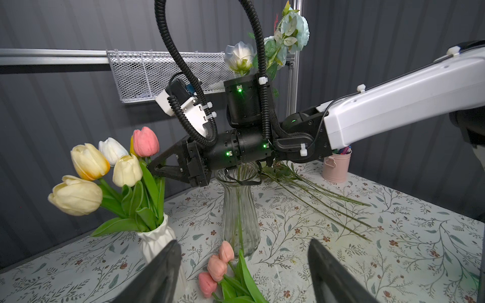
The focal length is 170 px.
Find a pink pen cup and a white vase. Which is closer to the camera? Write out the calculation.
Pink pen cup: at (336, 162), depth ≈ 64.6 cm
White vase: at (155, 239), depth ≈ 29.0 cm
Depths: 29.0 < 64.6
Answer: white vase
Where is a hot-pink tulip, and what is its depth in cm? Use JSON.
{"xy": [145, 140], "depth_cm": 25.6}
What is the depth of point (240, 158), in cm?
26.4
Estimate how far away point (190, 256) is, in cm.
43.8
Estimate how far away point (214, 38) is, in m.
0.609
